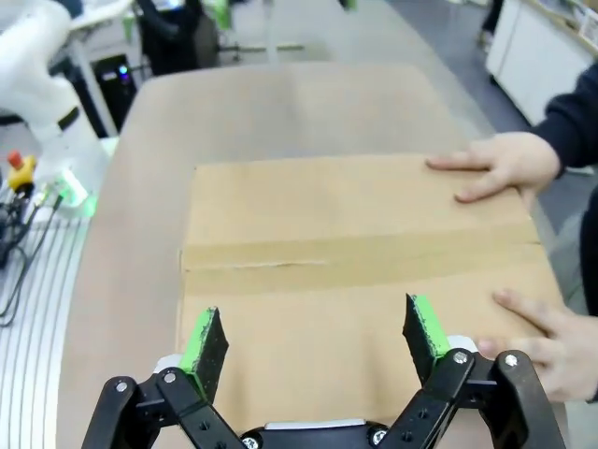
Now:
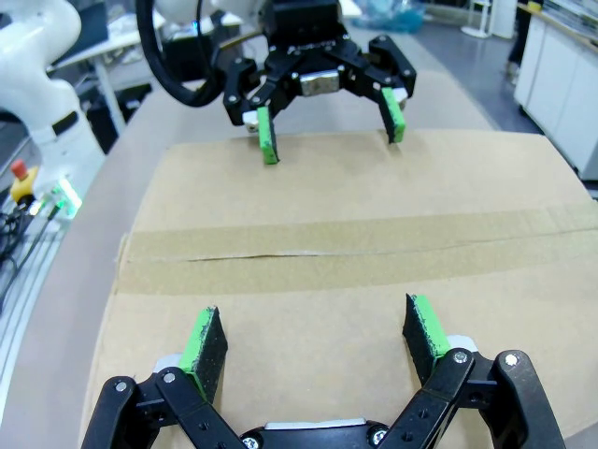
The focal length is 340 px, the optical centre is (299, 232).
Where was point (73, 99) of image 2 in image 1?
[73, 95]
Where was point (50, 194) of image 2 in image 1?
[54, 184]
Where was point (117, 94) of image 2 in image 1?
[92, 66]
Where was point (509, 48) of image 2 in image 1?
[483, 16]
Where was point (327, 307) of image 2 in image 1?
[336, 297]
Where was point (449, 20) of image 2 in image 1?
out of view
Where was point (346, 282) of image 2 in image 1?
[347, 280]
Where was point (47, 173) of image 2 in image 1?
[49, 165]
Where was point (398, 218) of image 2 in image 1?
[380, 230]
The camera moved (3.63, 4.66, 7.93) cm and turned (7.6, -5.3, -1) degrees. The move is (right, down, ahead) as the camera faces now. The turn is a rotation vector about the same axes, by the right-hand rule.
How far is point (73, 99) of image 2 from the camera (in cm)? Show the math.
Same point in image 1: (73, 95)
Lens distortion: too large to triangulate
Depth by eye ≈ 46.5 cm
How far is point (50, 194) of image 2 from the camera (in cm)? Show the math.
Same point in image 1: (54, 184)
Lens distortion: too large to triangulate
Depth by eye ≈ 52.3 cm
